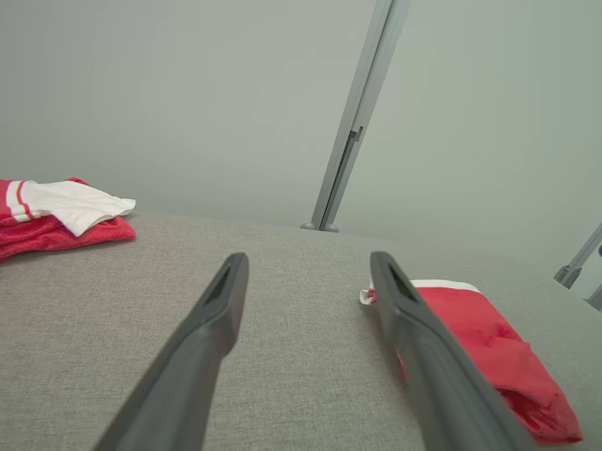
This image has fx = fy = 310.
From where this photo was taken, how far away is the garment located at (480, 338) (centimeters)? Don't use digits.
twenty-six centimetres
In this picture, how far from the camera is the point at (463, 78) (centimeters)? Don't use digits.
seventy centimetres
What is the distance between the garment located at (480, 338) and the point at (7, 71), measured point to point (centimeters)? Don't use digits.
eighty-one centimetres
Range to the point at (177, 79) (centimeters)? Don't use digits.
sixty centimetres
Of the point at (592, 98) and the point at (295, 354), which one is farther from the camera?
the point at (592, 98)
